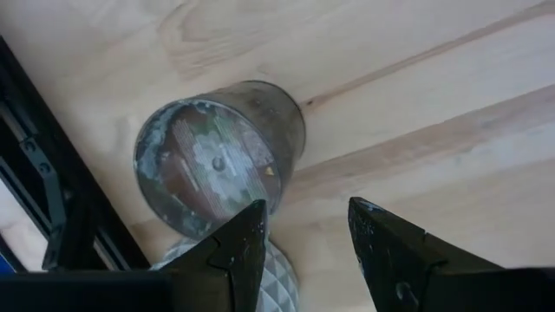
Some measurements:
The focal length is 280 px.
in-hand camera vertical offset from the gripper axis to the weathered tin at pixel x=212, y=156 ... Up by 0.01 metres
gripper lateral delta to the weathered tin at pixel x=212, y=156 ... Left by 0.04 metres
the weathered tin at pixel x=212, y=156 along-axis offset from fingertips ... 0.03 metres
